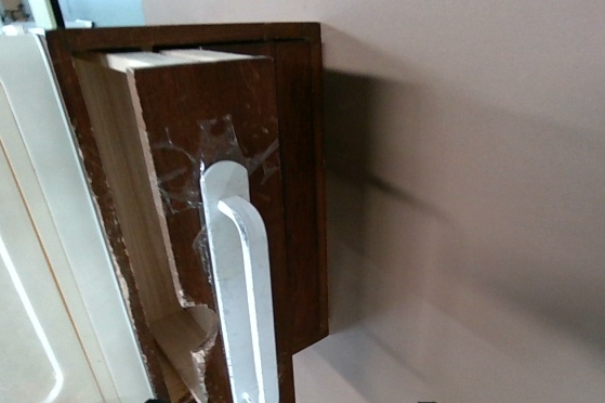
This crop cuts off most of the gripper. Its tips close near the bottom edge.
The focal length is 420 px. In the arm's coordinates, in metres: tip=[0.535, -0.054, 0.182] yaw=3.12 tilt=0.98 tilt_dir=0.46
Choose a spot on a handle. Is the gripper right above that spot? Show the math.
Handle: at (236, 232)
Spot straight below the gripper: (545, 234)
Gap right in the image ≈ -0.119 m
Gap up in the image ≈ 0.002 m
Image right, in the arm's axes = (cos(yaw), sin(yaw)) = (cos(3.12), sin(3.12)) = (-1.000, 0.022)
Image up, in the arm's axes = (-sin(yaw), cos(yaw)) = (-0.022, -1.000)
Move = gap right · image right + gap up · image up = -0.119 · (-1.000, 0.022) + 0.002 · (-0.022, -1.000) = (0.119, -0.005) m
Goal = tip + move = (0.535, -0.054) + (0.119, -0.005) = (0.654, -0.059) m
Distance to move = √(0.119² + (-0.005)²) = 0.119 m
Lined up (within 0.02 m)? 0.119 ≥ 0.02, so no
